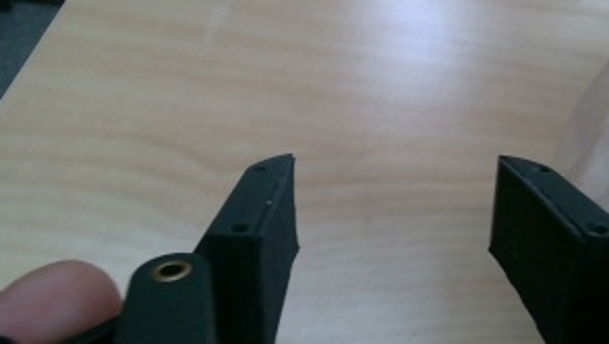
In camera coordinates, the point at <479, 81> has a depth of 22.4 cm.
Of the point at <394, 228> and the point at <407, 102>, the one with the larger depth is the point at <407, 102>.
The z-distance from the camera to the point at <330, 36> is 23.5 cm.
